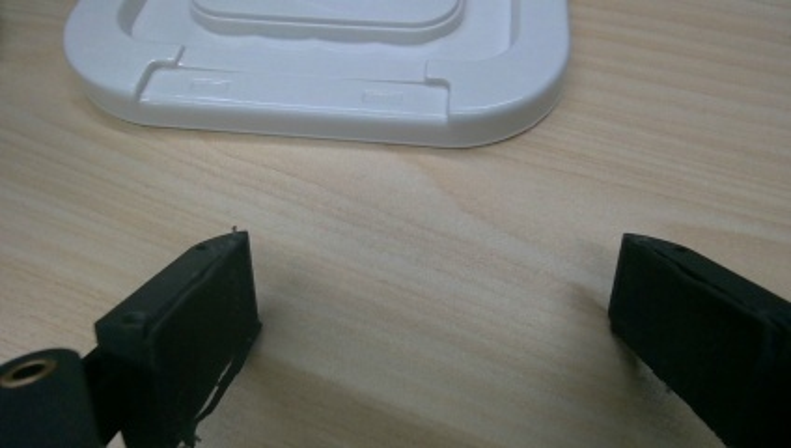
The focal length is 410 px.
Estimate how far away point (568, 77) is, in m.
0.138
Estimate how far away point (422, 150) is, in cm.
12.4
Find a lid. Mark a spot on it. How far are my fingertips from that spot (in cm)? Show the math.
Where the fingertips would meet: at (426, 247), depth ~ 11.2 cm
Lid: at (327, 84), depth ~ 12.2 cm
Forward = object depth - fingertip depth = 12.2 - 11.2 = 1.0 cm
Right of the fingertips ~ -2.9 cm
Down from the fingertips ~ -4.8 cm
Straight-line distance = sqrt(forward**2 + right**2 + down**2) = sqrt(1.0**2 + (-2.9)**2 + (-4.8)**2) = 5.7 cm
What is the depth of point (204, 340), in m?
0.067
